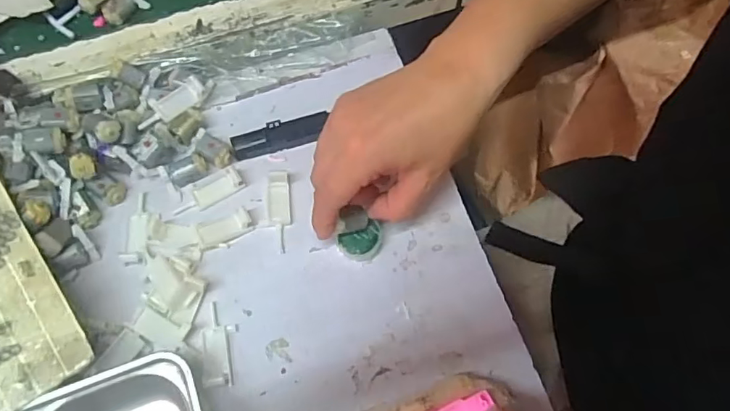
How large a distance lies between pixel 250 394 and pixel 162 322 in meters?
0.079

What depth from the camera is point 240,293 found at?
0.372 metres

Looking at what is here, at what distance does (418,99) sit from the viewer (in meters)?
0.313

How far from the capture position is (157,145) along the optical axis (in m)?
0.380

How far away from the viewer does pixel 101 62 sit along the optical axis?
421mm

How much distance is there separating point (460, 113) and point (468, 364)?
169 mm

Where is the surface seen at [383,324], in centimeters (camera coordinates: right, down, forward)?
(1.3, 8.4, 36.6)

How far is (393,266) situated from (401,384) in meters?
0.083

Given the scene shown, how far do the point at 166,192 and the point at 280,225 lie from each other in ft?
0.315

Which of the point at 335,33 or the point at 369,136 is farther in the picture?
the point at 335,33

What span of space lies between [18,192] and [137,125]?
3.87 inches

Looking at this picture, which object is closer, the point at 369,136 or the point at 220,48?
the point at 369,136

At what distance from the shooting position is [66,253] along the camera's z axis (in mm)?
359

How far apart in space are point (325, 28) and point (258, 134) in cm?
11.5

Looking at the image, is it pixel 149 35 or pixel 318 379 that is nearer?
pixel 318 379

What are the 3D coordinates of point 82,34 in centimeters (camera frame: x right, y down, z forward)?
(-25.3, -15.3, 44.6)

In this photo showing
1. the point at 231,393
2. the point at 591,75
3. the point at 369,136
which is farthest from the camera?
the point at 591,75

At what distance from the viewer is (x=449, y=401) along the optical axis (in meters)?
0.310

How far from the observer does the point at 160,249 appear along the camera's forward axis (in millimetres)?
372

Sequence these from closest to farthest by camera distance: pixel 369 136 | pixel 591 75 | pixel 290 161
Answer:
pixel 369 136
pixel 290 161
pixel 591 75

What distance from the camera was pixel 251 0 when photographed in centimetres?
45.0

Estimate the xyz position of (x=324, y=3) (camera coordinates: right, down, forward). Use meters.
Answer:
(-0.036, -0.175, 0.451)

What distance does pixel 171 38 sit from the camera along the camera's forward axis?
1.416 ft
